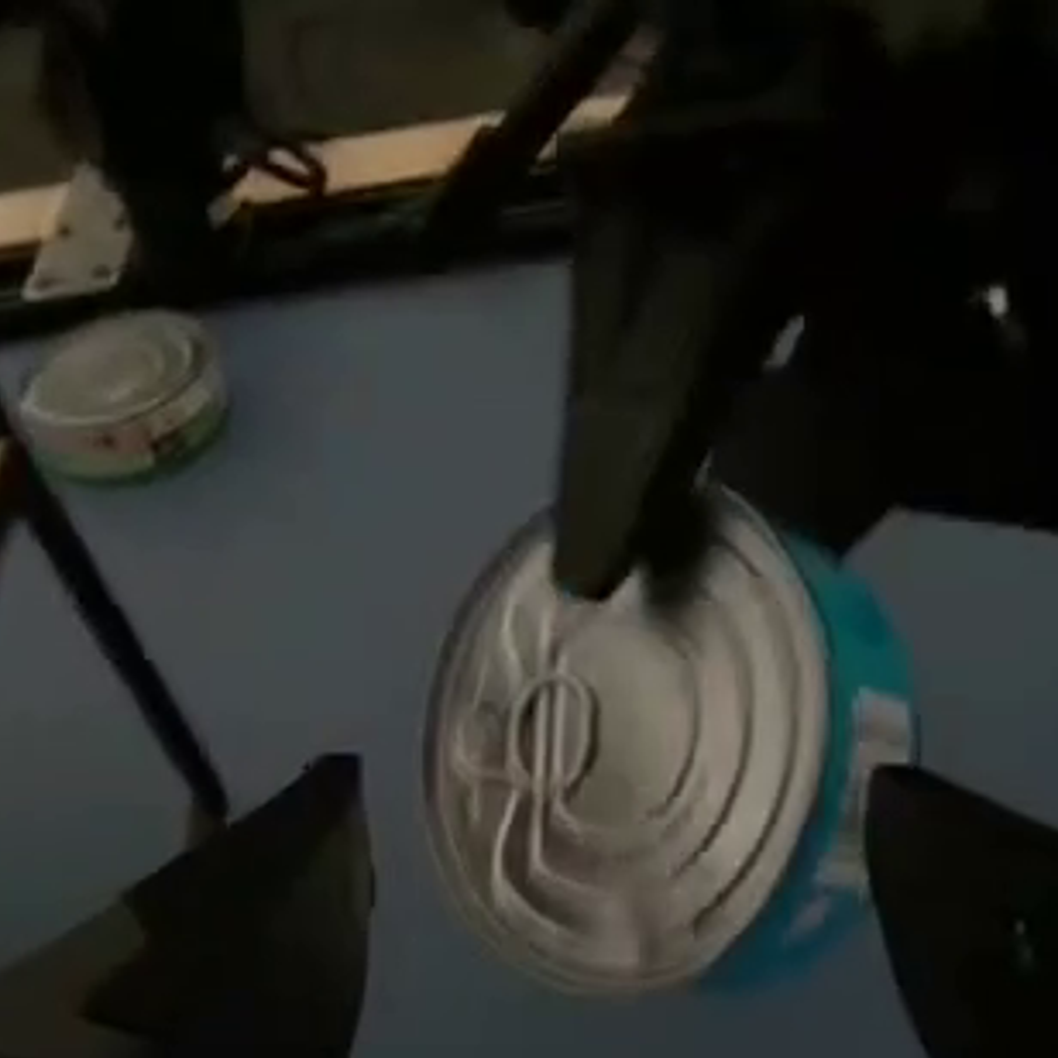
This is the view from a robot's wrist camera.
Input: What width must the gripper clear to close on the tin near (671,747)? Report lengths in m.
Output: 0.084 m or so.
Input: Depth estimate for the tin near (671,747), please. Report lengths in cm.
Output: Looks like 17.0 cm.
